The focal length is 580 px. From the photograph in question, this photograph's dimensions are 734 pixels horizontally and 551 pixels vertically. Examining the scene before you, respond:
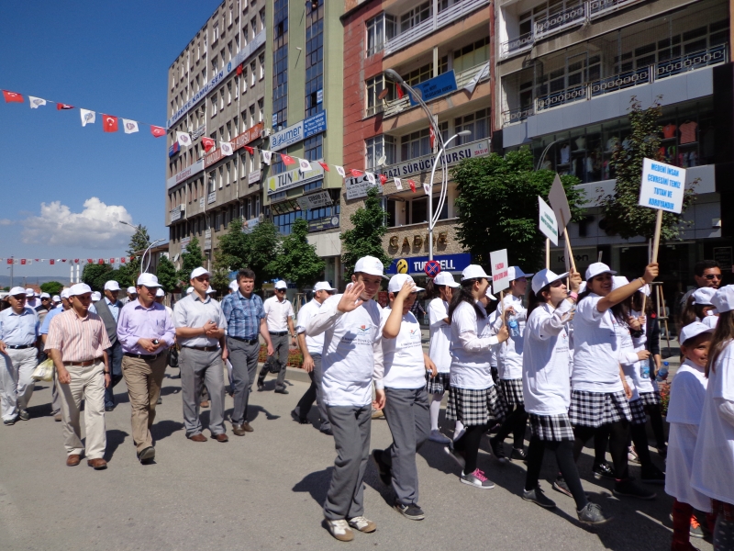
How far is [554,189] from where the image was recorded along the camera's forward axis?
20.6ft

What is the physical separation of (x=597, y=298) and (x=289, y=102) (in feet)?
117

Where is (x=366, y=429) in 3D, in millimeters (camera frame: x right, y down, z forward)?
(-3, 1113, 4223)

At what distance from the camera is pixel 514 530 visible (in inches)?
163

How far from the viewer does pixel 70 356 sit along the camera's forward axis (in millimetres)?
5855

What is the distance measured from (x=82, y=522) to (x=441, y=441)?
3759 mm

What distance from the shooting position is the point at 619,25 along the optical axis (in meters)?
18.9

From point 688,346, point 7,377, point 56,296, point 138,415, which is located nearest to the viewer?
point 688,346

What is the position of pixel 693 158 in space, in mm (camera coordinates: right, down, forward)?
(9783, -3509, 17484)

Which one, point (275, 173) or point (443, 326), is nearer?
point (443, 326)

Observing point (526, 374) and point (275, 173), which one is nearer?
point (526, 374)

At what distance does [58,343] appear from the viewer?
5.80 m

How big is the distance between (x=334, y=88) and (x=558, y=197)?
1141 inches

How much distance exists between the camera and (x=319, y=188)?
112ft

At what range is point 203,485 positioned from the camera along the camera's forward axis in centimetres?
517

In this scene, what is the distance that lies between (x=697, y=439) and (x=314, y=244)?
31.2 meters

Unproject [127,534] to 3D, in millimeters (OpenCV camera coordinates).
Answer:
(-1670, 1812, 4074)

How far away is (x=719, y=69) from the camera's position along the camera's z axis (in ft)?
54.4

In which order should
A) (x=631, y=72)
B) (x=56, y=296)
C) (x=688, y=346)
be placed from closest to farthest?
(x=688, y=346) → (x=56, y=296) → (x=631, y=72)

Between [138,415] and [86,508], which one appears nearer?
[86,508]

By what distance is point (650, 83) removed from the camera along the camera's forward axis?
18172mm

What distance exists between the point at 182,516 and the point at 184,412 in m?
2.58

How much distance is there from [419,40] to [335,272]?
13591 millimetres
